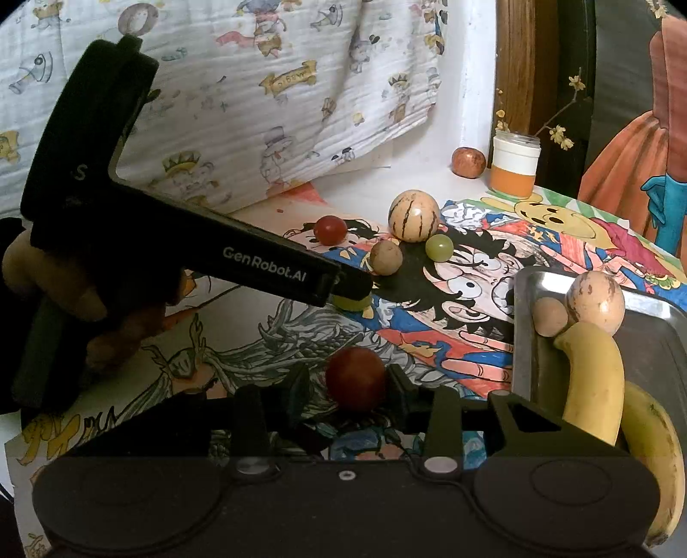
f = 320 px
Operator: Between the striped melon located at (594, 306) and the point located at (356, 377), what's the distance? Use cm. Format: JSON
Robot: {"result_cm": 16.6}
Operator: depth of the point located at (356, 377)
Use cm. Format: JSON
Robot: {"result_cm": 13.1}
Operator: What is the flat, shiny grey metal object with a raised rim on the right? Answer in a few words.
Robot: A metal tray
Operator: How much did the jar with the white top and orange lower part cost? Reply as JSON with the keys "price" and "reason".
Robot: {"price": null, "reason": "I can't tell the price from the photo"}
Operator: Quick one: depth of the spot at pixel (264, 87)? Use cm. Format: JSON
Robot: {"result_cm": 26.2}
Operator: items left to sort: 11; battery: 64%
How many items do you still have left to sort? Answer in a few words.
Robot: 11 items
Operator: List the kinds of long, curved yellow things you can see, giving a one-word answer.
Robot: Bananas
